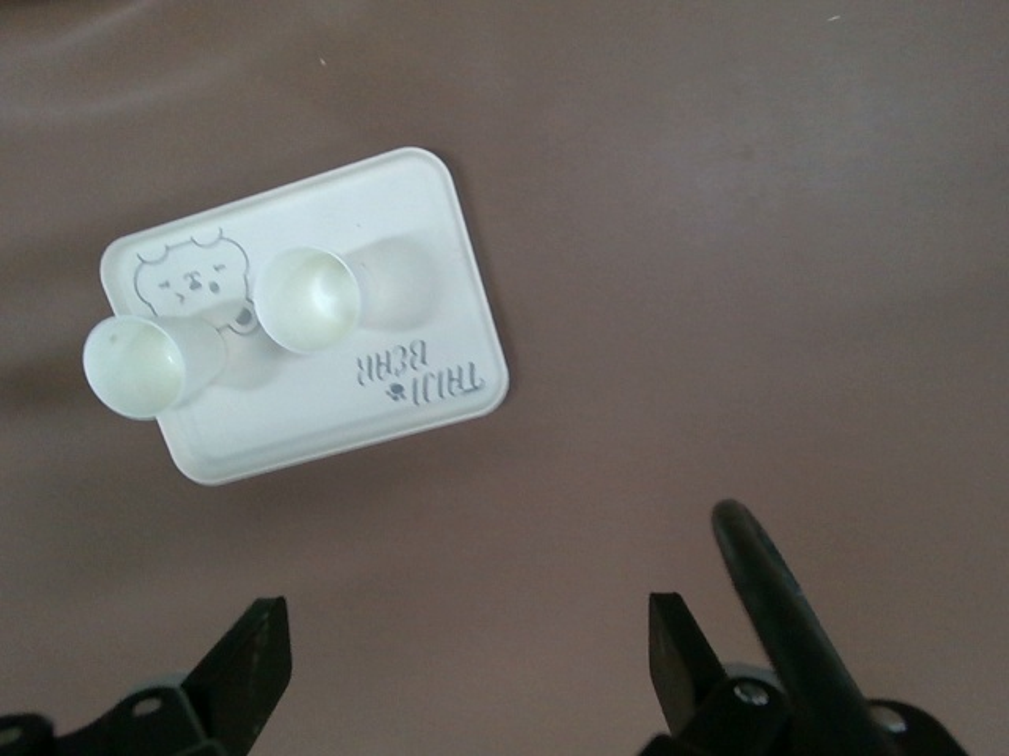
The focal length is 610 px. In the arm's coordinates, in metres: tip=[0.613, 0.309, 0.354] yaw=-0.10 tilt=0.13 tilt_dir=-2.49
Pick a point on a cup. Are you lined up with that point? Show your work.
Cup: at (145, 363)
Spot straight below the gripper: (529, 367)
Error right in the picture ≈ -0.272 m
Error up in the picture ≈ 0.019 m
Picture right, in the arm's axes = (cos(yaw), sin(yaw)) = (cos(-0.10), sin(-0.10)) = (0.995, -0.100)
Picture up, in the arm's axes = (-sin(yaw), cos(yaw)) = (0.100, 0.995)
Move = error right * picture right + error up * picture up = -0.272 * (0.995, -0.100) + 0.019 * (0.100, 0.995) = (-0.269, 0.046) m
Goal = tip + move = (0.613, 0.309) + (-0.269, 0.046) = (0.344, 0.355) m
Length of the move = sqrt((-0.269)^2 + 0.046^2) = 0.273 m
Lined up (within 0.02 m)? 0.273 >= 0.02, so no
